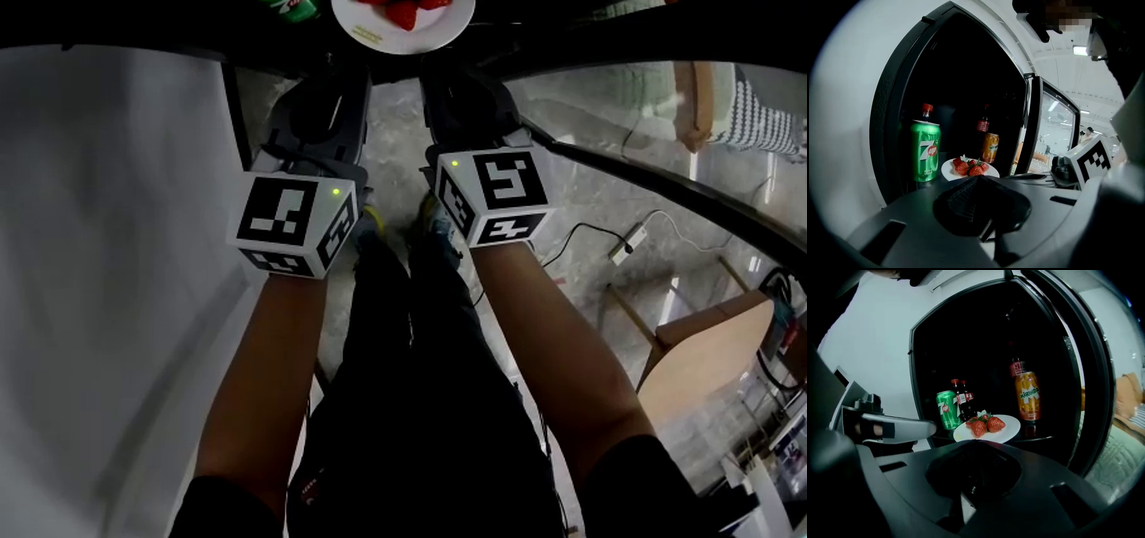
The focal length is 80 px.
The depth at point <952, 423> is 21.9cm.
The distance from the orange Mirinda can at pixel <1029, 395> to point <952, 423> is 20.8cm.
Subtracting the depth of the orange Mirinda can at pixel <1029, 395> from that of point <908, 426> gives -7.6cm.
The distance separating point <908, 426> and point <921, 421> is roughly 1.9cm.
